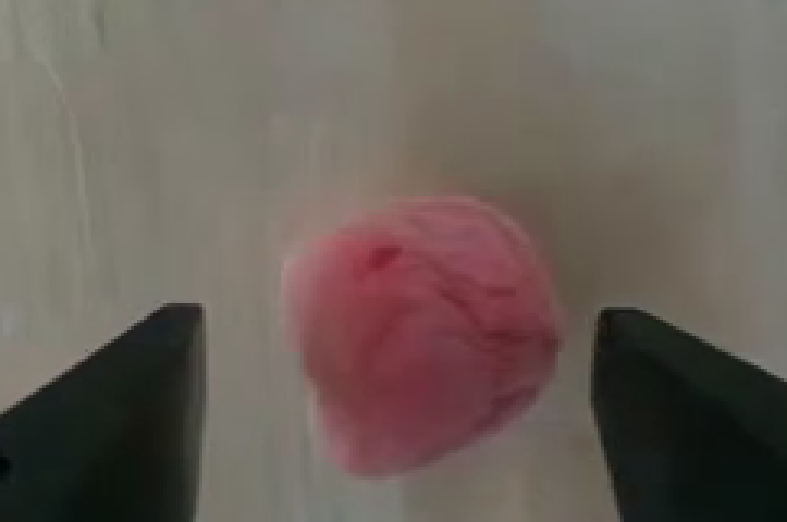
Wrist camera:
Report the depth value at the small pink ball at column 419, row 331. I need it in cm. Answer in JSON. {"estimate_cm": 10.1}
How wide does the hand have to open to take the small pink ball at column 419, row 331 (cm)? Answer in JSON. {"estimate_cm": 2.6}
